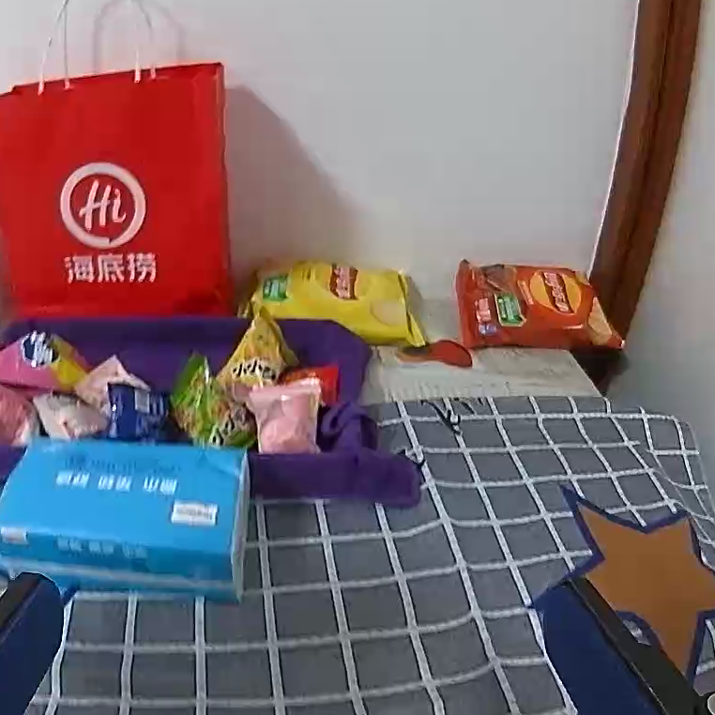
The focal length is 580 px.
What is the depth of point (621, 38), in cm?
48.0
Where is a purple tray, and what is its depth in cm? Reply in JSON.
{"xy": [341, 477], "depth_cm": 40.6}
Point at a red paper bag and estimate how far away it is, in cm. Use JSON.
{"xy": [111, 195], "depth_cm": 48.2}
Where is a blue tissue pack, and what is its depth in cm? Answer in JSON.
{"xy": [125, 524], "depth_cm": 31.9}
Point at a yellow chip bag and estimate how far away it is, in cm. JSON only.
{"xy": [341, 303], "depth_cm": 58.7}
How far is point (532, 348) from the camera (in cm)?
61.4
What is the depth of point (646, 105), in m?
0.502
